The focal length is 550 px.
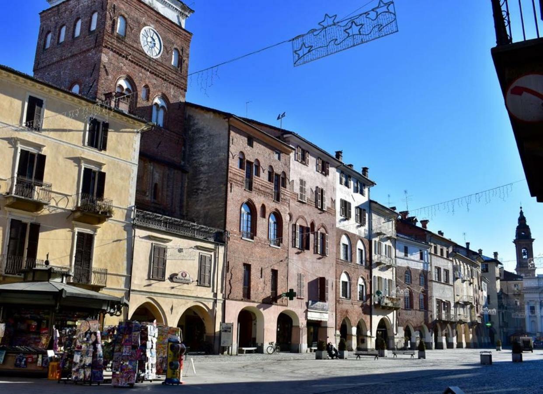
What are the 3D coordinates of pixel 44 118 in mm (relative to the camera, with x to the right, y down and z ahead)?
(-10813, -3715, 26078)

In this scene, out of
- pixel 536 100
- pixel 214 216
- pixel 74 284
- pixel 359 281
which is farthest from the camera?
pixel 359 281

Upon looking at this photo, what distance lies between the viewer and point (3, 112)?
24688 mm

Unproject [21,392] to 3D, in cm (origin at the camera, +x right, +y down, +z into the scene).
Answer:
(-596, 466, 1305)

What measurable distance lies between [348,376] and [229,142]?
19.0m

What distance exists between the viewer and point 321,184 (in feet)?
152

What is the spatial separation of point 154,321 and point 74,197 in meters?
10.4

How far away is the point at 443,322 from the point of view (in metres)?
65.9

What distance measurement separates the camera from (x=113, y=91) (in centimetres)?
3425

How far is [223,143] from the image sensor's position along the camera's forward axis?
36.9m

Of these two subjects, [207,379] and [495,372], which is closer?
[207,379]

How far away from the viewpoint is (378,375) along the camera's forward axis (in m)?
23.1

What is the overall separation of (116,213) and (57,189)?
3370 mm

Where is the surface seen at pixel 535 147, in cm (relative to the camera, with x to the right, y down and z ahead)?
(292, -55, 607)

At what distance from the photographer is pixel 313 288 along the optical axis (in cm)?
4344

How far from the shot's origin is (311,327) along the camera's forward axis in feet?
143

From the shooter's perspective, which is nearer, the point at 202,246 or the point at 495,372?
the point at 495,372

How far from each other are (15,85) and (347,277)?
31.9m

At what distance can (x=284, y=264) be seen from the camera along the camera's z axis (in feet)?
132

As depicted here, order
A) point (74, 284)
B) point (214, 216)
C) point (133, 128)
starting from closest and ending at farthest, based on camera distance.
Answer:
point (74, 284)
point (133, 128)
point (214, 216)

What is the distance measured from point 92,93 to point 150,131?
14.4ft

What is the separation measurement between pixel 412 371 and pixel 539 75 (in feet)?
75.8

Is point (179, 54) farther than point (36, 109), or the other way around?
point (179, 54)
